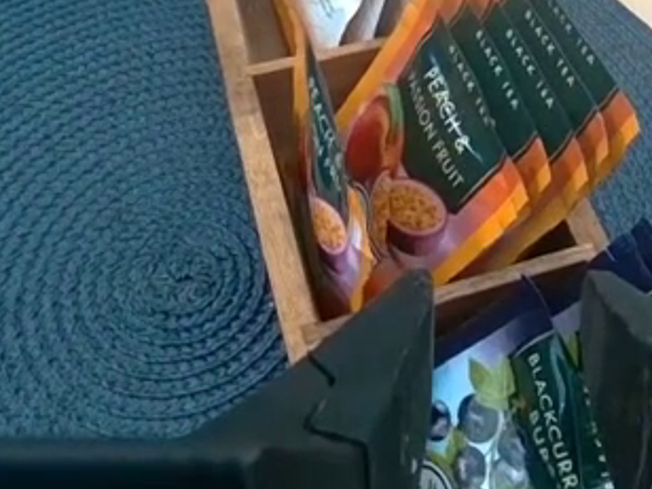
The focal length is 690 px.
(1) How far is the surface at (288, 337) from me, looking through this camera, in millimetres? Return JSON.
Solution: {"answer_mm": 157}
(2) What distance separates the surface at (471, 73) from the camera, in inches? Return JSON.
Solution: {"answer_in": 6.1}
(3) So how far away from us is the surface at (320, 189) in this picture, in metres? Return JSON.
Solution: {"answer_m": 0.165}
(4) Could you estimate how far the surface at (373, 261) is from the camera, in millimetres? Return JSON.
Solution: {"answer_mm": 158}
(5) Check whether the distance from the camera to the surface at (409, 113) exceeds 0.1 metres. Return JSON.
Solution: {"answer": true}
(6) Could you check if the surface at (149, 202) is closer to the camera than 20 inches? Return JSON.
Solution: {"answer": true}
